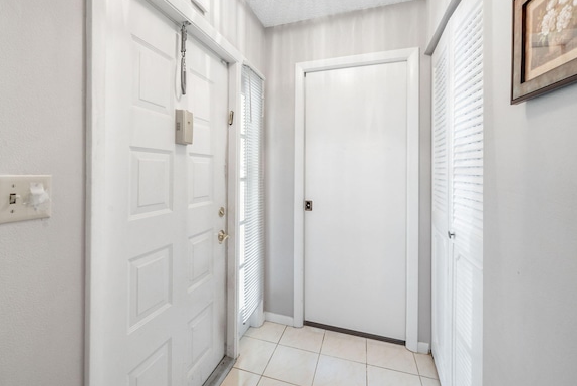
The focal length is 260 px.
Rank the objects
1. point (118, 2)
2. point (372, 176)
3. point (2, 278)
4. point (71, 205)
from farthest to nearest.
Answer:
point (372, 176), point (118, 2), point (71, 205), point (2, 278)

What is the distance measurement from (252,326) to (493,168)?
1.99 metres

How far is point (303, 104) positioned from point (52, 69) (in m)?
1.65

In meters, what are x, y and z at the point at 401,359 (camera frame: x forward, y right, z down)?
(1.83, 0.76, 1.12)

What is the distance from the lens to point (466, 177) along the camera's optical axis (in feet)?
3.93

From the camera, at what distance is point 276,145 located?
7.13ft

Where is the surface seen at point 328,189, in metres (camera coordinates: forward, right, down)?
(2.10, 0.32, -0.03)

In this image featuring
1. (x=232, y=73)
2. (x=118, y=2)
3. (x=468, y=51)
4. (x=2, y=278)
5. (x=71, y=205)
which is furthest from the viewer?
(x=232, y=73)

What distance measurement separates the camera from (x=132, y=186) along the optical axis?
1022 millimetres

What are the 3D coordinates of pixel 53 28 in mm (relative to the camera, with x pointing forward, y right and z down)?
(686, -650, -454)

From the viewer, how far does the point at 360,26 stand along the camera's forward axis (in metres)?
1.94

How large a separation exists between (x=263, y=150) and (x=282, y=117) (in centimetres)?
32

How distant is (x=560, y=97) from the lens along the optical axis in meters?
0.60

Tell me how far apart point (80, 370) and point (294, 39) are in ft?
7.64

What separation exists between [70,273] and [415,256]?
1.92 m

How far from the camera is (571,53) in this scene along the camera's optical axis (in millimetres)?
551

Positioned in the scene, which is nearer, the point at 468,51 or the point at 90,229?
the point at 90,229

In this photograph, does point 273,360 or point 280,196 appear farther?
point 280,196

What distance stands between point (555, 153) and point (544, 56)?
0.24 meters

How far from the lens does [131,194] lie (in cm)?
102

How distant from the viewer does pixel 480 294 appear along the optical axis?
1042mm

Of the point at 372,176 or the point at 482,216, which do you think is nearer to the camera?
the point at 482,216

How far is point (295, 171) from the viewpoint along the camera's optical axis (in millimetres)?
2116
